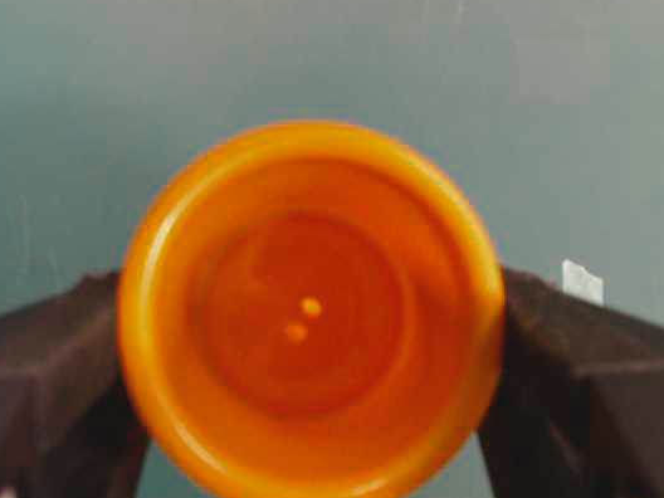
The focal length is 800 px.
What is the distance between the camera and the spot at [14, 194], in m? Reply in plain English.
The spot at [14, 194] is at a depth of 0.238 m.
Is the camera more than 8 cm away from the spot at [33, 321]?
Yes.
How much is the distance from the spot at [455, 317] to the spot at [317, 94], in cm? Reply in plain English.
Measured in 3D, the distance from the spot at [455, 317] to the spot at [317, 94] is 13.2 cm.
